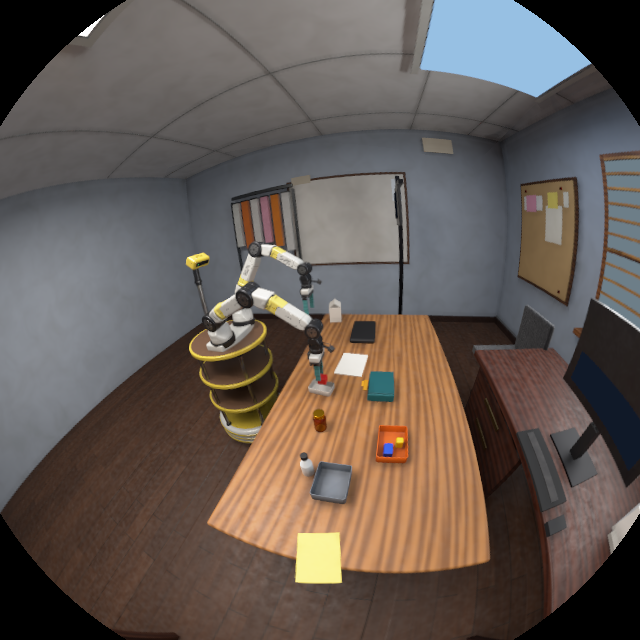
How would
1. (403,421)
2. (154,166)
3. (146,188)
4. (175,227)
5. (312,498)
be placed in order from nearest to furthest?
1. (312,498)
2. (403,421)
3. (154,166)
4. (146,188)
5. (175,227)

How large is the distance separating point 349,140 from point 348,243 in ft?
5.298

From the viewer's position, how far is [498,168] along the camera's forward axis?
2064 mm

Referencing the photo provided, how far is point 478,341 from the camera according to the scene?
2.608 metres

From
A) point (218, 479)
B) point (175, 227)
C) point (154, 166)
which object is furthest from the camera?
point (175, 227)

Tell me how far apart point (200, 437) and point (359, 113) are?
3.898 metres

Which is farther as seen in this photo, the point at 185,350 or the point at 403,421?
the point at 185,350

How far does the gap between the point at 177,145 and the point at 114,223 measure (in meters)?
1.461

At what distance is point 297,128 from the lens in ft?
7.405

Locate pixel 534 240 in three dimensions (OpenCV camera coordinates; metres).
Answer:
(2.607, -0.966, 1.727)

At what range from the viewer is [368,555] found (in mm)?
391

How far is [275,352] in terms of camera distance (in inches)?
116.60

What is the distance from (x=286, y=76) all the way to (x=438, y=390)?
2.583m

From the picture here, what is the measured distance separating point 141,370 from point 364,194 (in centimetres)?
427.9

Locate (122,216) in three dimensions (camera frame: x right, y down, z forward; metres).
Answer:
(-2.979, -1.561, 2.210)

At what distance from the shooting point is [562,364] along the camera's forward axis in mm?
877

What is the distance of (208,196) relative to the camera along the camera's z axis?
3375 mm

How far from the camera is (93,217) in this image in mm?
1725

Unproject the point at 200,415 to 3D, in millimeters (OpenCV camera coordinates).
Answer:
(-1209, 966, 1918)

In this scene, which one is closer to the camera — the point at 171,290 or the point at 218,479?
the point at 218,479

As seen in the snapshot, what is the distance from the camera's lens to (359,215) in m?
2.974

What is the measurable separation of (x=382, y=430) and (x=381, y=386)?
24.1 centimetres
